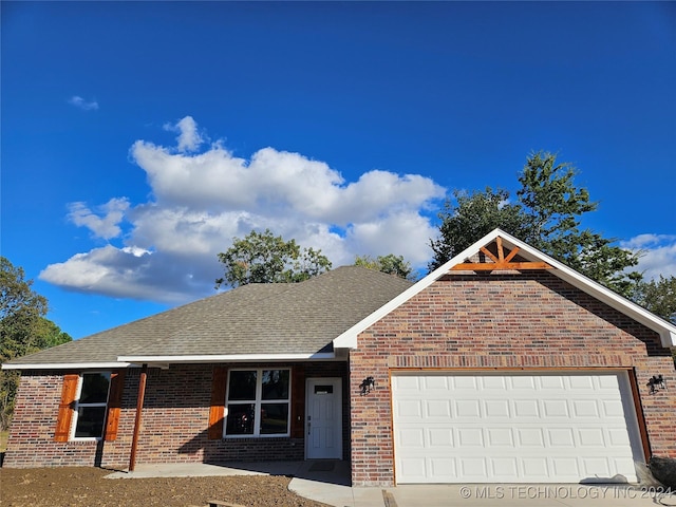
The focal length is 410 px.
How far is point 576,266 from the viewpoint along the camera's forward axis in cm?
2666

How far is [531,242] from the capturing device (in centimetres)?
2794

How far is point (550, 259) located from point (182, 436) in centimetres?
1072

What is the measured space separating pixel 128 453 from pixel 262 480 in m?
4.75

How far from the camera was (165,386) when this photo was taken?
1193 centimetres

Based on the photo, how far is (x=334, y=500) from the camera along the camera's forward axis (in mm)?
7434

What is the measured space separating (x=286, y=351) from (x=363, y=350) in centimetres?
244

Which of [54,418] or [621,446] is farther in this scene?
[54,418]

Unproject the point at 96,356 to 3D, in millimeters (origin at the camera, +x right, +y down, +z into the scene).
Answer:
(-7021, 2996, 12016)

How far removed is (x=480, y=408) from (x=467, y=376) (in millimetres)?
703

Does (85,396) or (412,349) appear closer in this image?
(412,349)

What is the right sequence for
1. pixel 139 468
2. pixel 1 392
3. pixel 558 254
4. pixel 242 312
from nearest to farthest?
pixel 139 468
pixel 242 312
pixel 558 254
pixel 1 392

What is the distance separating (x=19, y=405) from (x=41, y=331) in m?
36.1

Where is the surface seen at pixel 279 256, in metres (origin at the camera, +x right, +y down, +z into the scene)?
(-4.93, 0.22, 34.72)

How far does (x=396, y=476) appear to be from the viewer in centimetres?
870

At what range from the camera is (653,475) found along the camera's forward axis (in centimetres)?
812

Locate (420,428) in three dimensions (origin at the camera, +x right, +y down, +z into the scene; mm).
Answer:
(1801, 3796, 8969)

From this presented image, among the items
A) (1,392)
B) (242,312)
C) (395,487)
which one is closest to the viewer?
(395,487)

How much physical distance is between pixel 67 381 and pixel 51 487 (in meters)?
3.82

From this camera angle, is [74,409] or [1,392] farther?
[1,392]

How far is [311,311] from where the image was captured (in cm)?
1331

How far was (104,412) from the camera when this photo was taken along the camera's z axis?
12055 mm

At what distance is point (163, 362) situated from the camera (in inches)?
434
